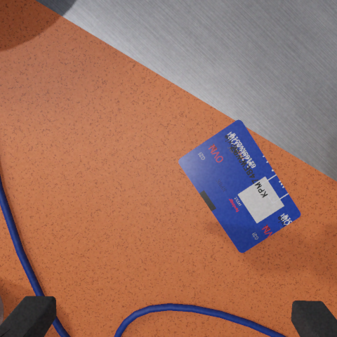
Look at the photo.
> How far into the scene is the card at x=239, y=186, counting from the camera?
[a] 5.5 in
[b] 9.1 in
b
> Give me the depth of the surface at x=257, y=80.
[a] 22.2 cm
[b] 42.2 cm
a
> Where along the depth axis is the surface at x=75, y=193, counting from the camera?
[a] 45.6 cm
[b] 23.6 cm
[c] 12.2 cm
b
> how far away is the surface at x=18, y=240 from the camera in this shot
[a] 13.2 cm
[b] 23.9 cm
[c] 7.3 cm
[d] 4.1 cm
b
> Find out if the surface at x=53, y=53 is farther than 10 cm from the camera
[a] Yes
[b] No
a
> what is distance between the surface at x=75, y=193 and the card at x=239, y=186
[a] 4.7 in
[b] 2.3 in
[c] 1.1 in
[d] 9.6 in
a
